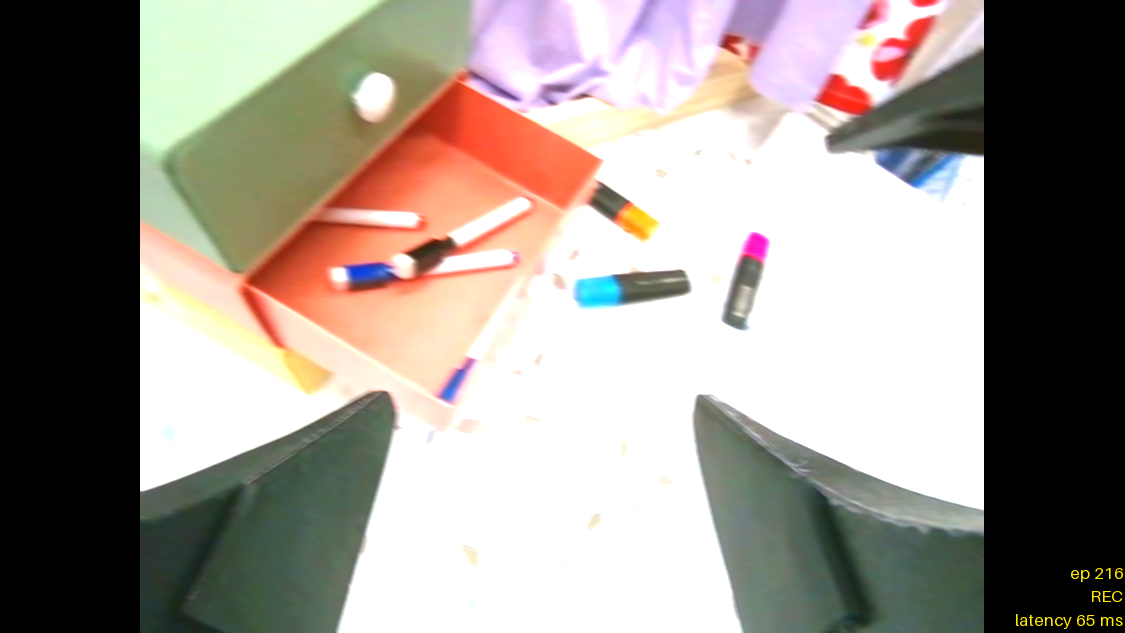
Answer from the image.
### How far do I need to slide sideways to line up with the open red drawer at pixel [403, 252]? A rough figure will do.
left 9 centimeters

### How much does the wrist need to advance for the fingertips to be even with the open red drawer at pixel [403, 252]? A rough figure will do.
15 centimeters

